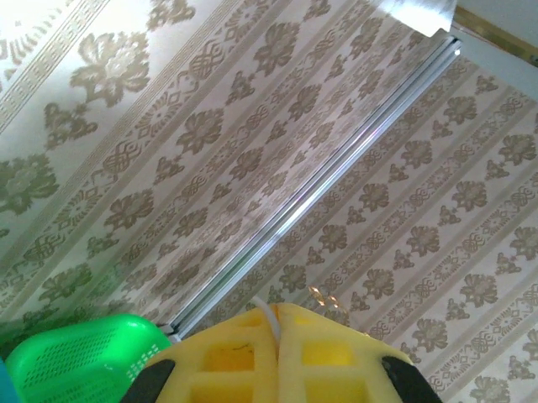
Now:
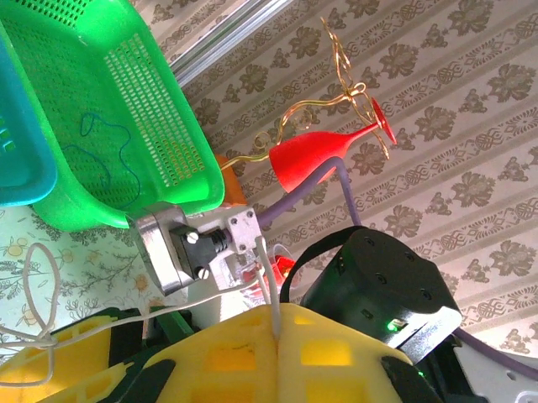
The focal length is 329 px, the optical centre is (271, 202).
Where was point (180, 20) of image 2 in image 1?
[182, 291]
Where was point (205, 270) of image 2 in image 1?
out of view
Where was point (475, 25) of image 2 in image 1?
[430, 246]
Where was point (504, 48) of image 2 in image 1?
[460, 261]
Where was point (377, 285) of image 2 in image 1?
moved
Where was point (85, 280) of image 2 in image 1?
out of view
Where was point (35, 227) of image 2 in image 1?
out of view
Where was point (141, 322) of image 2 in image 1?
moved
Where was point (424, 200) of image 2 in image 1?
out of view
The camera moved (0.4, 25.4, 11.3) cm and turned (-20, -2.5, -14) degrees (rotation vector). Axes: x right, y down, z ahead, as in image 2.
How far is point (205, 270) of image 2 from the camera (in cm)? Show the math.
Match in image 1: out of view, so can't triangulate
Depth ≈ 16.5 cm
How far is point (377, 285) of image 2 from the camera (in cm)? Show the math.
Match in image 1: it moved, so can't triangulate
Depth ≈ 15.1 cm
